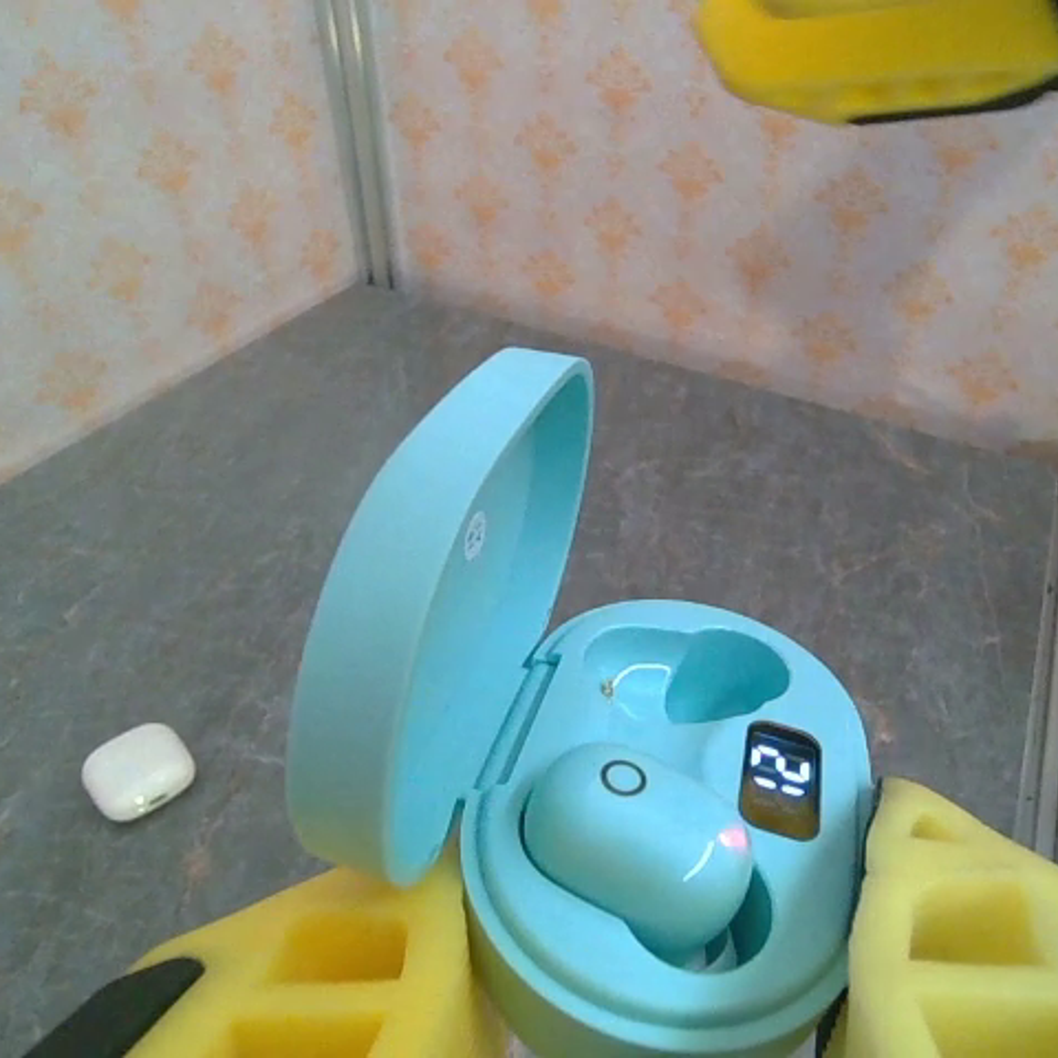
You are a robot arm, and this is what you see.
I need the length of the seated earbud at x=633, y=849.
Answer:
2.0 centimeters
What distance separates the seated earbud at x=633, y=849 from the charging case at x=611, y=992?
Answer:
1.1 centimeters
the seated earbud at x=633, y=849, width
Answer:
1.3 centimeters
